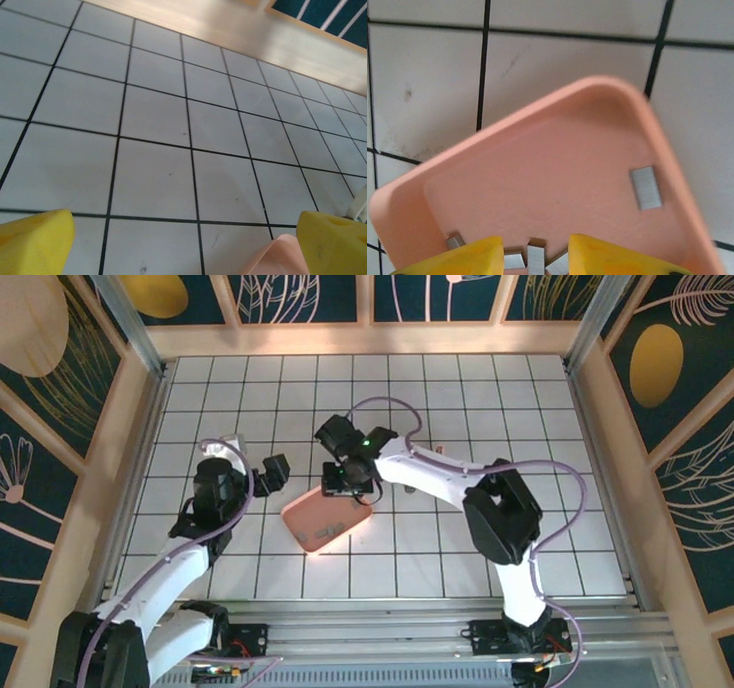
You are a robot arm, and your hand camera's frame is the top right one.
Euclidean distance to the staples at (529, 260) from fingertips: 3.7 inches.
